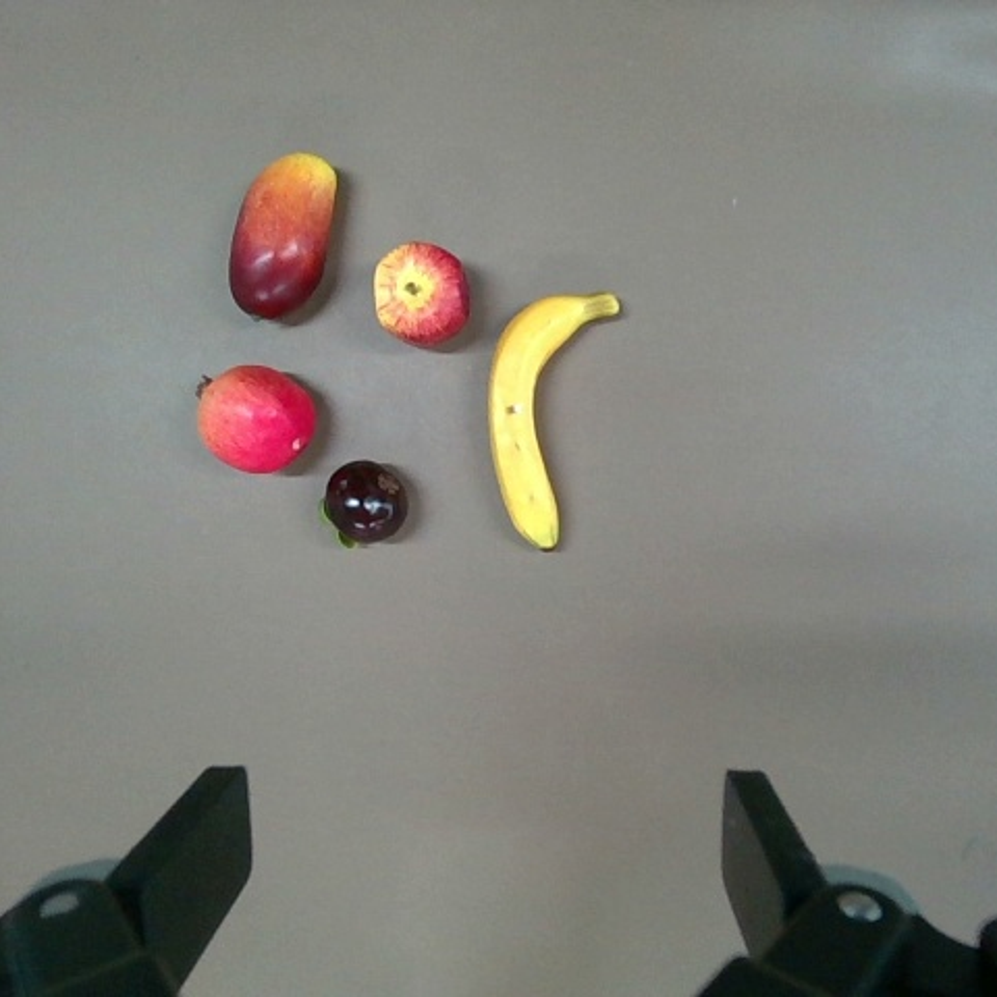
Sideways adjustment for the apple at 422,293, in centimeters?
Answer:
Left by 6.8 centimeters
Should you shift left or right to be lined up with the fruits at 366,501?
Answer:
Left
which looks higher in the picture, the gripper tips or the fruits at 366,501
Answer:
The fruits at 366,501
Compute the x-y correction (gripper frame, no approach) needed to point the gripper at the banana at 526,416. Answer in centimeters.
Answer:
Right by 0.3 centimeters and up by 9.1 centimeters
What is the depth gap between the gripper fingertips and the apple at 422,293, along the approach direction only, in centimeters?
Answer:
39.9 centimeters
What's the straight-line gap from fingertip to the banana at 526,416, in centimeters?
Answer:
43.3 centimeters
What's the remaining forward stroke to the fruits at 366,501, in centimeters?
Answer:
41.4 centimeters
